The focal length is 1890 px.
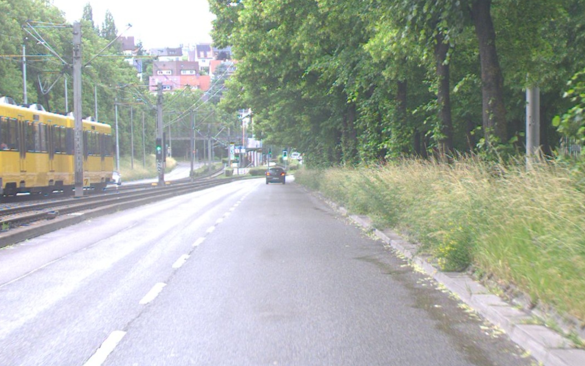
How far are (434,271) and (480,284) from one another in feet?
12.8

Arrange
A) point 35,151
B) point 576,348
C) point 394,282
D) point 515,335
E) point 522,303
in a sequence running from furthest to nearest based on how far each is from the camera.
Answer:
point 35,151
point 394,282
point 522,303
point 515,335
point 576,348

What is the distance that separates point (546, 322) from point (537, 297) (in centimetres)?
205

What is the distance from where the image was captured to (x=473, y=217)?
2347cm

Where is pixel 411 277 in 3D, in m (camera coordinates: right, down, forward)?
(1.41, 1.10, 22.24)

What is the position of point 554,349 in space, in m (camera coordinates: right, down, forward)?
(1.88, 1.19, 13.61)

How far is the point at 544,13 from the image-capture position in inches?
1599

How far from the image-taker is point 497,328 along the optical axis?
15996mm

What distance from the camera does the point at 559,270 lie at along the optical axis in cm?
1517

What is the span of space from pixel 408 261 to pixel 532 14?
1719 cm

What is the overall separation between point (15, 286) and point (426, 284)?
14.9ft

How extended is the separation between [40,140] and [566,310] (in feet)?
182

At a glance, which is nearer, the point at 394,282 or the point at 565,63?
the point at 394,282

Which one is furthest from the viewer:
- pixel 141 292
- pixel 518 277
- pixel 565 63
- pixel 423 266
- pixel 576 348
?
pixel 565 63

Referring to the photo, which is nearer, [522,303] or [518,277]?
[522,303]

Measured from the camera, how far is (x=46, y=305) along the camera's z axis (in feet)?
60.5

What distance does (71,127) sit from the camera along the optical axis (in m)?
78.5

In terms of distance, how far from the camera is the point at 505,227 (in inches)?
777

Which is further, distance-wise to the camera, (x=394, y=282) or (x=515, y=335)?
(x=394, y=282)

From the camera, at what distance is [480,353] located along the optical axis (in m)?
14.0

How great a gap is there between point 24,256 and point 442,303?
31.8ft

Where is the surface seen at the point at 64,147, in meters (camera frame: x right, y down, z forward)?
(-9.57, -1.49, 79.29)

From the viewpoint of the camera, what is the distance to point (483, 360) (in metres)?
13.5
